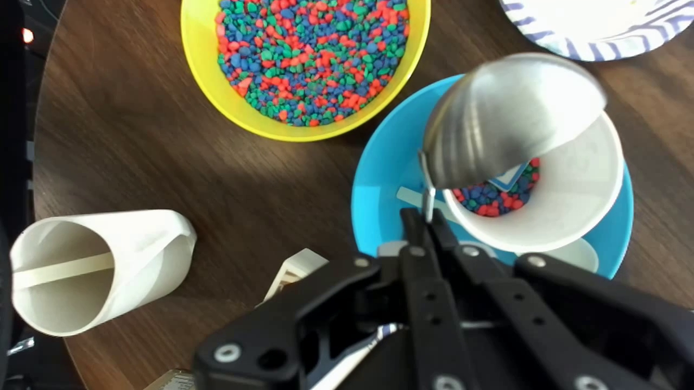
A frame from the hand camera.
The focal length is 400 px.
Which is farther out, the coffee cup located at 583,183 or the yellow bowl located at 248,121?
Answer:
yellow bowl
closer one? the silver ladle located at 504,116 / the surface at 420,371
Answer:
surface at 420,371
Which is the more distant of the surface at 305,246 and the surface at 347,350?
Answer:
surface at 305,246
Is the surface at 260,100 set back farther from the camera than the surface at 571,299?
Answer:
yes
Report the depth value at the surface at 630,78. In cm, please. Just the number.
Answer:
30.4
